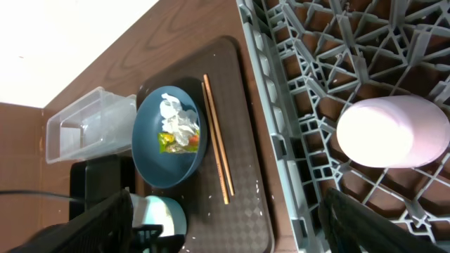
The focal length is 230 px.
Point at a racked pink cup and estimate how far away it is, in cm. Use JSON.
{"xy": [392, 130], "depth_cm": 17.1}
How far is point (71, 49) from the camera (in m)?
0.693
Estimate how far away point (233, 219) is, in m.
0.392
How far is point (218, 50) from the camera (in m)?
0.452
